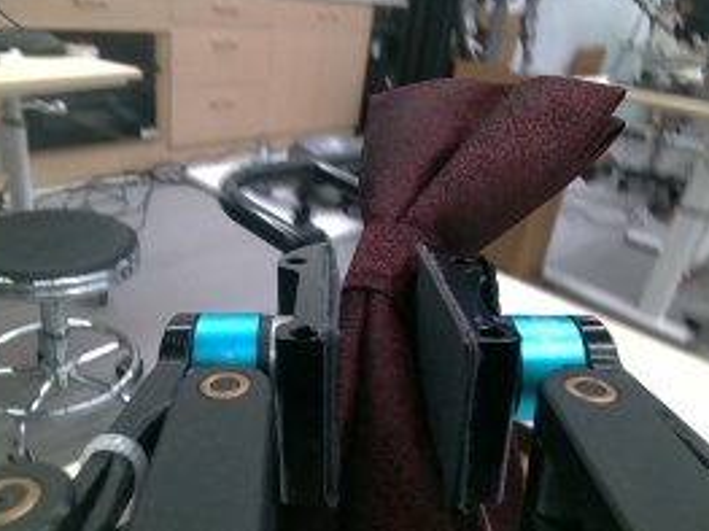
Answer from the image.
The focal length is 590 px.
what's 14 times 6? it's 84
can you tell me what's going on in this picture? a black two-jaw gripper with shiny blue parts is around a piece of dark red fabric that looks like a tie, with a stool, desks and wooden cabinets blurred in the room behind.
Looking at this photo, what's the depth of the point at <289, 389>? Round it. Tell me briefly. It's 8 cm away.
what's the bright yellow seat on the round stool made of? the stool's seat is actually dark, not bright yellow, and i can't tell for sure what it's made of.
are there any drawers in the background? yes, there are light wood drawers at the back of the room.
